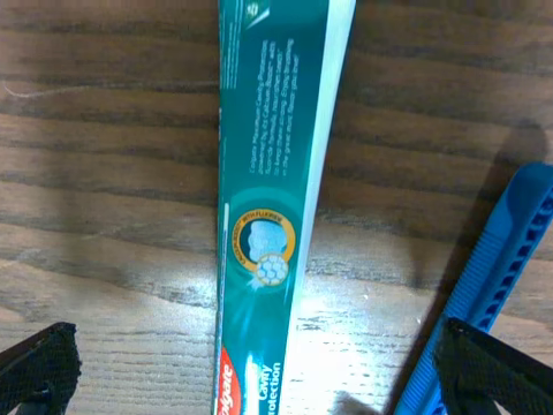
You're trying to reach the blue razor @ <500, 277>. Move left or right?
right
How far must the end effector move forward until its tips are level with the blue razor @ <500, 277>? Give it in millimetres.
approx. 6 millimetres
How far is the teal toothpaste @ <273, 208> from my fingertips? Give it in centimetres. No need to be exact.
approx. 4 centimetres
